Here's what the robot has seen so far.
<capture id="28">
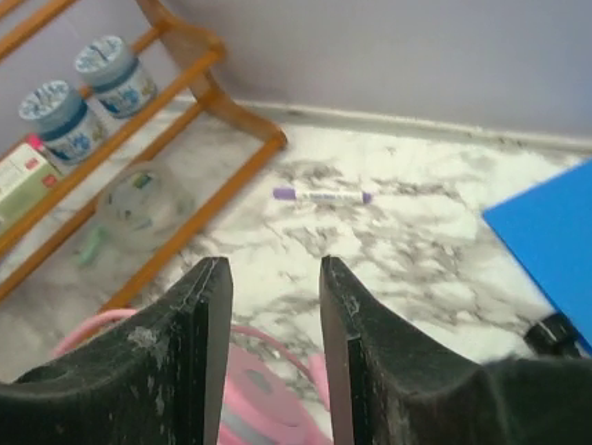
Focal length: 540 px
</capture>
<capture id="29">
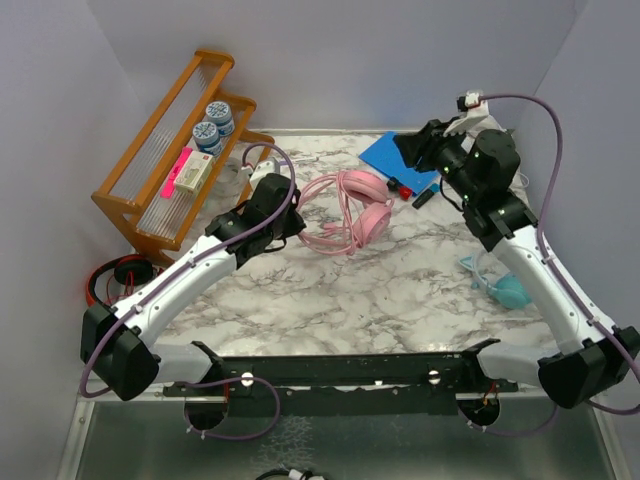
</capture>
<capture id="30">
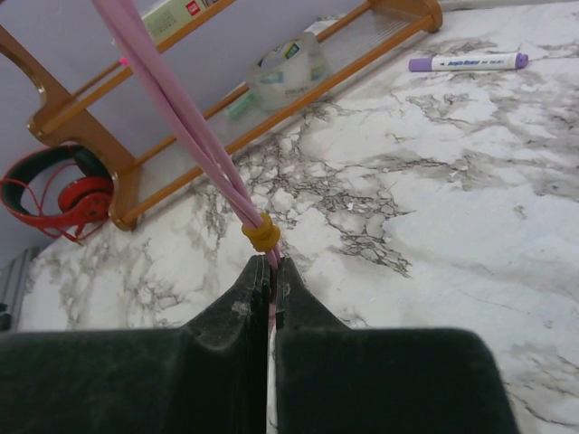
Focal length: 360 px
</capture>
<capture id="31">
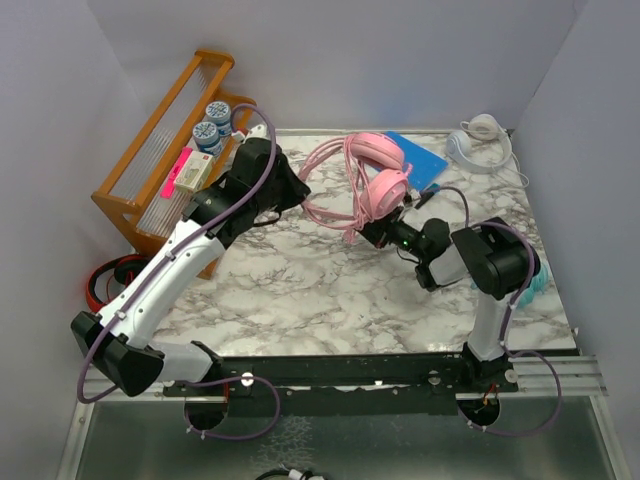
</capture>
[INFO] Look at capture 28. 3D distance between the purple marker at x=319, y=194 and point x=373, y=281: 14.0cm
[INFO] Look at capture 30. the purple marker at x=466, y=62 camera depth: 35.1cm
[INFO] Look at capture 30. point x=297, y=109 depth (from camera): 44.9cm
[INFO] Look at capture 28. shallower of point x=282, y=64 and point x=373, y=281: Point x=373, y=281
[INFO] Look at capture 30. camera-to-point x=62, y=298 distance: 47.1cm
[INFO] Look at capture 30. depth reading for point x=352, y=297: 25.1cm
